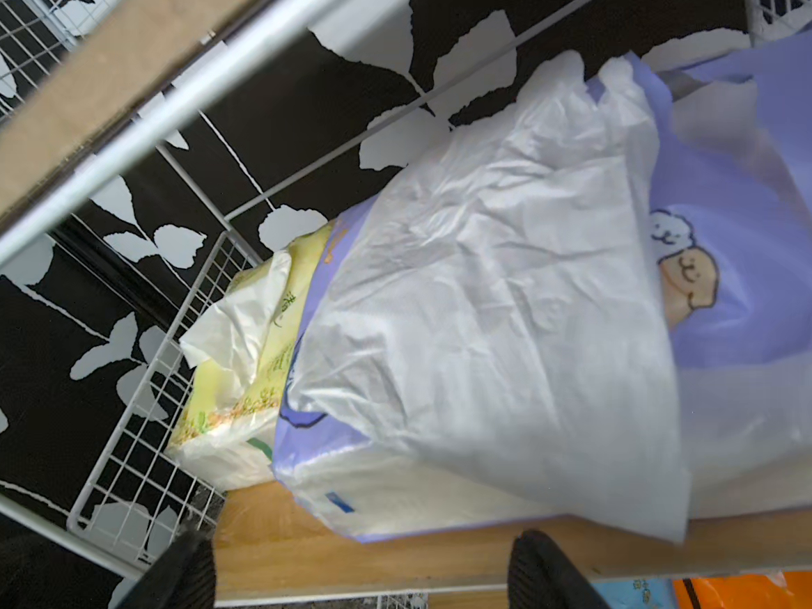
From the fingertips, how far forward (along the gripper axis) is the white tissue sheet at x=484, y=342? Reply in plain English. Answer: Ignoring sideways offset, the white tissue sheet at x=484, y=342 is ahead of the fingertips along the approach axis by 2.8 cm.
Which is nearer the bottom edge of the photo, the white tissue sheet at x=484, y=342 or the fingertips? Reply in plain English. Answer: The fingertips are closer to the bottom edge than the white tissue sheet at x=484, y=342.
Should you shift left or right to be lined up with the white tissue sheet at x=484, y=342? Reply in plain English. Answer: Relative to my fingers, the white tissue sheet at x=484, y=342 is on my right.
